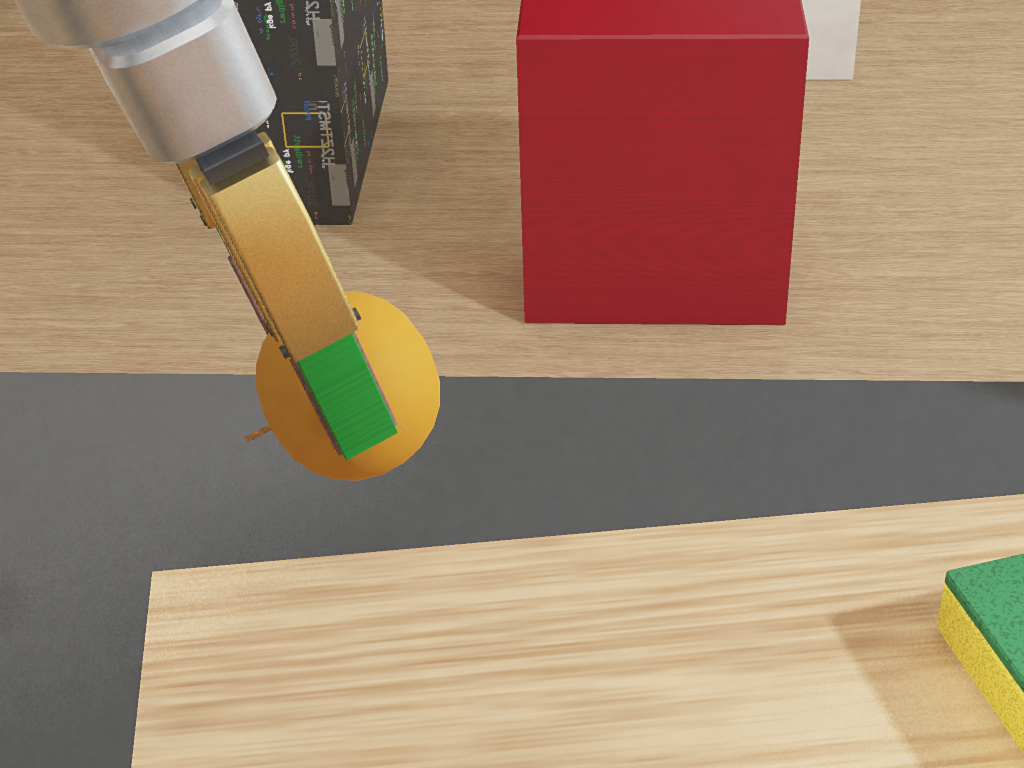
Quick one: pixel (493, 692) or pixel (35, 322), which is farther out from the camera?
pixel (35, 322)
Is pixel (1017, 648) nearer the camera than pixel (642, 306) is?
Yes
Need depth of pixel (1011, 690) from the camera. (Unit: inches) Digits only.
25.8
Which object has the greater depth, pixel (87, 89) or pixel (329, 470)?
pixel (87, 89)
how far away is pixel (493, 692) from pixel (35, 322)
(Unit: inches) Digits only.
74.1
